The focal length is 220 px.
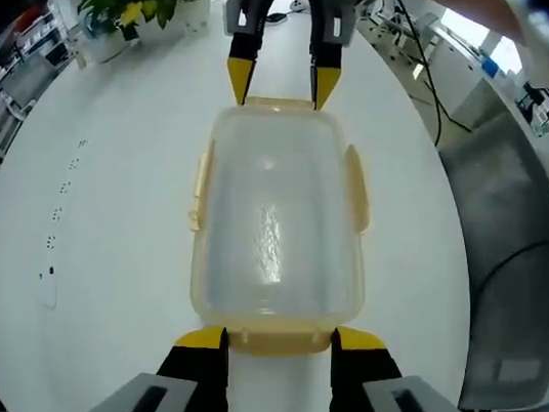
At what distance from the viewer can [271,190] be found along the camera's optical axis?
0.684 feet

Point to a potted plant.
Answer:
(126, 0)

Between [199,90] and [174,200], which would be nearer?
[174,200]

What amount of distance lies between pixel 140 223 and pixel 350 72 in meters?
0.44

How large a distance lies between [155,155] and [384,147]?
30.7 centimetres

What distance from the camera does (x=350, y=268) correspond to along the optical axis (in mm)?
192

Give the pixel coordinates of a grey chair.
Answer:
[515, 282]

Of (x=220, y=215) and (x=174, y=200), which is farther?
(x=174, y=200)

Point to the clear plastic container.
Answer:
(277, 220)

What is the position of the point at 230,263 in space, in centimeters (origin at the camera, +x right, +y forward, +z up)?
(-3.8, 17.9, -4.9)

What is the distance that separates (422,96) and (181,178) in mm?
2644

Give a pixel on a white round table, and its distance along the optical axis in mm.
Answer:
[100, 231], 195 mm

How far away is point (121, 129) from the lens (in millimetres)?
258

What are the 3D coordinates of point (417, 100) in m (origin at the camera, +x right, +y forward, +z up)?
(1.470, 1.718, 1.155)

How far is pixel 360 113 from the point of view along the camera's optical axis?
29.8cm

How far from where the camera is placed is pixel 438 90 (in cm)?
179.9

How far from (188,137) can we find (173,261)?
0.505 feet

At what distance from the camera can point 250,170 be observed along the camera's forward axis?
0.21m

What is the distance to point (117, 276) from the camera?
0.18 m

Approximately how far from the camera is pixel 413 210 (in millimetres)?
235

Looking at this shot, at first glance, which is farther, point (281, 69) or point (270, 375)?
point (281, 69)
